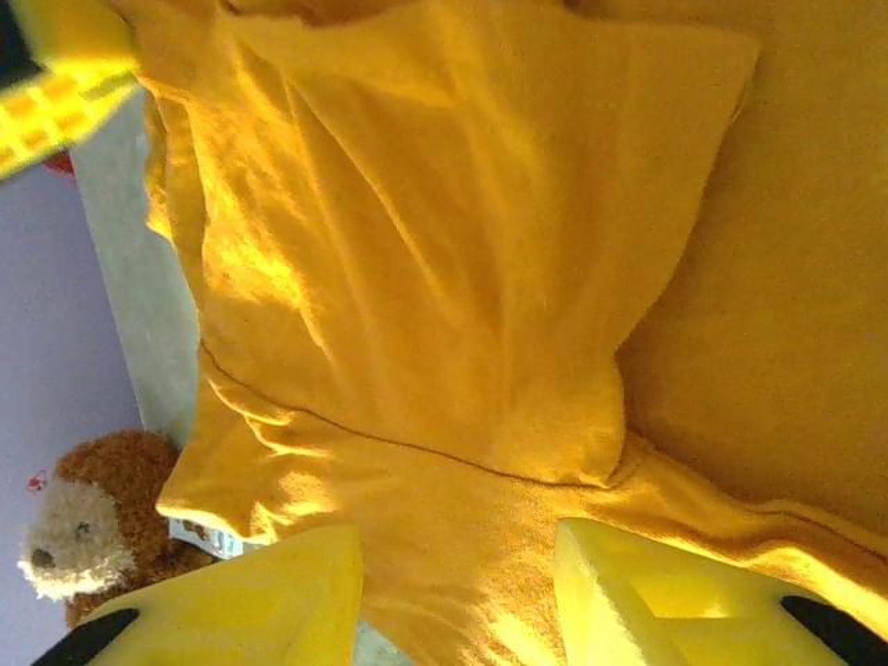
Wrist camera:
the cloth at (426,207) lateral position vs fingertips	Left: 7 mm.
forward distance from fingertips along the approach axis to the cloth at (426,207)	58 mm.
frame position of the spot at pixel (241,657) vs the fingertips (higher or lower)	Lower.
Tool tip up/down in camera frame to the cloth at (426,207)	Up.
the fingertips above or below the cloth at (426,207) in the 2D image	Below.
